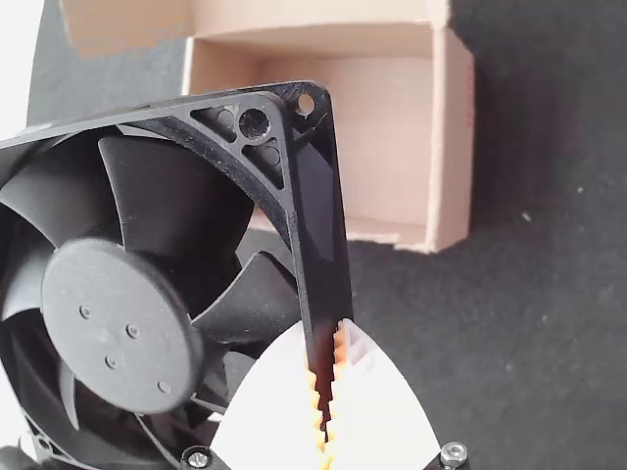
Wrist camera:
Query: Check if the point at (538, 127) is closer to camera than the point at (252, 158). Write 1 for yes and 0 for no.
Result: 0
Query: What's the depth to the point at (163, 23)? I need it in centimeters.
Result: Close to 31.6 centimetres.
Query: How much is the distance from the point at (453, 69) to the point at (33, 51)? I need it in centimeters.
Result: Estimated: 56.9 centimetres.
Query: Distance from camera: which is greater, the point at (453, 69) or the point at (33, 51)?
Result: The more distant is the point at (33, 51).
